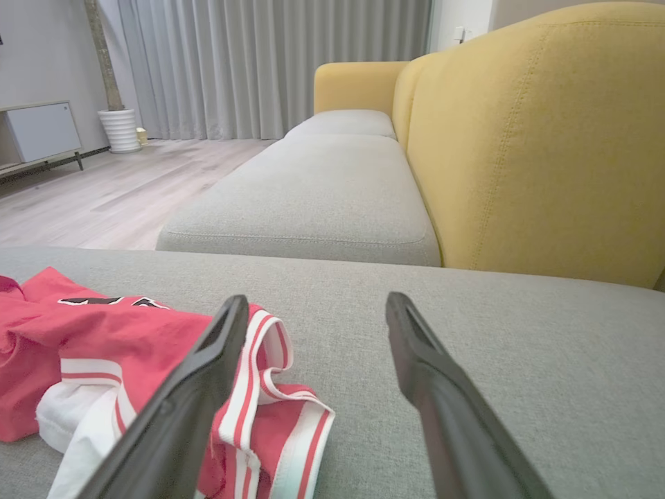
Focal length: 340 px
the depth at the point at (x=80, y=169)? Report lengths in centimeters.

Approximately 260.0 centimeters.

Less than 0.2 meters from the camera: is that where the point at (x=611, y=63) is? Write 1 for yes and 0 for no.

0

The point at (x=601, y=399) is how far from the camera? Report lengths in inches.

Approximately 9.9 inches.

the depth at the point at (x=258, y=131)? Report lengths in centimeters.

Approximately 383.9 centimeters.

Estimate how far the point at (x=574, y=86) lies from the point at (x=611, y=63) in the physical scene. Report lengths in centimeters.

Approximately 4.5 centimeters.

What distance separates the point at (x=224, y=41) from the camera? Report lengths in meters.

Approximately 3.511 meters.

